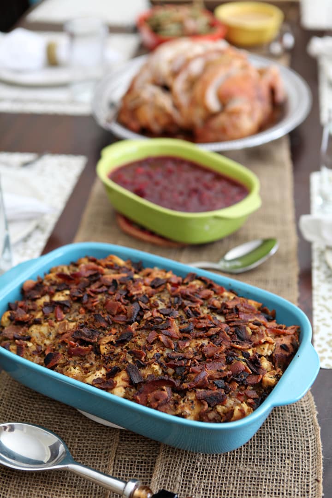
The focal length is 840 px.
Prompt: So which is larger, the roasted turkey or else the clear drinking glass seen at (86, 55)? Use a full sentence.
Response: By real-world size, the winner out of the roasted turkey and the clear drinking glass seen at (86, 55) is the roasted turkey.

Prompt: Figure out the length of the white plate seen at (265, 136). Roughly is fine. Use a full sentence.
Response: Based on the photo, the length of the white plate seen at (265, 136) is estimated at 0.4 metres.

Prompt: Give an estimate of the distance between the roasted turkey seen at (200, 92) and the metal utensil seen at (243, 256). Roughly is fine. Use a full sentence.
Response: The straight-line distance between the roasted turkey seen at (200, 92) and the metal utensil seen at (243, 256) is 0.3 metres.

